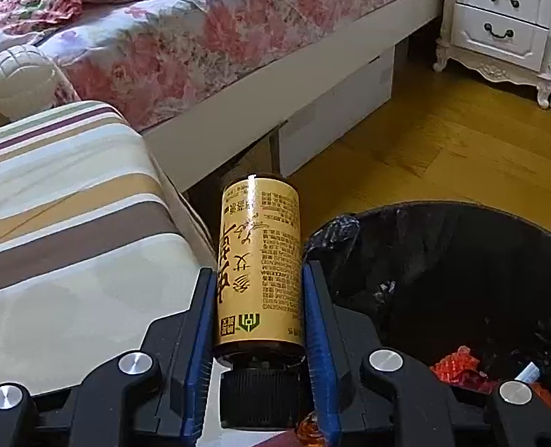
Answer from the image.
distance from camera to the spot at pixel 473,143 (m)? 1.312
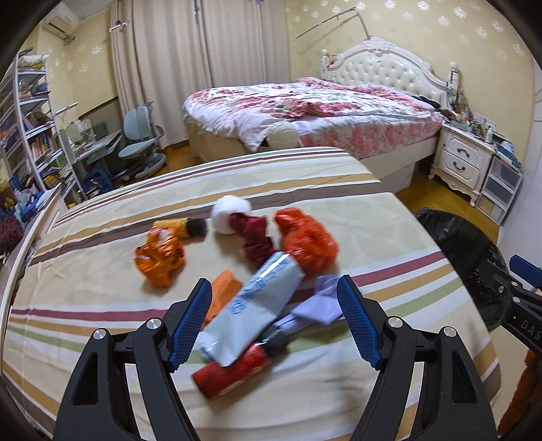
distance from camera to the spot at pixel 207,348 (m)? 0.113
